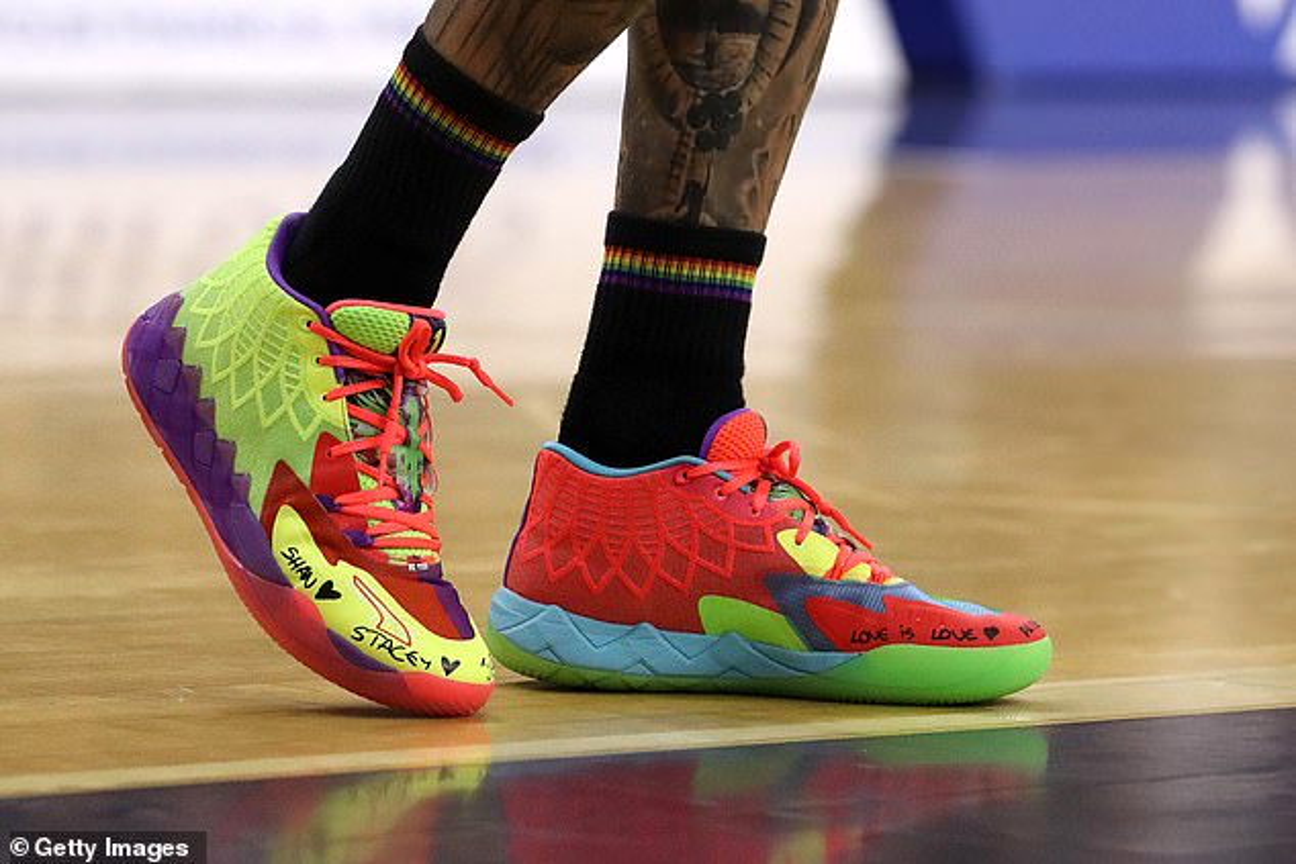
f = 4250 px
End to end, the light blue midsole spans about 0.21 metres.
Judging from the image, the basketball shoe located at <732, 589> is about 0.31 metres long.
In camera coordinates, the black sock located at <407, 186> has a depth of 2.36 metres.
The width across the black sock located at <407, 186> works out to 0.08 metres.
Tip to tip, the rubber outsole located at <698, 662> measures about 0.31 metres.
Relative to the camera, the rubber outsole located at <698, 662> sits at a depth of 2.44 metres.
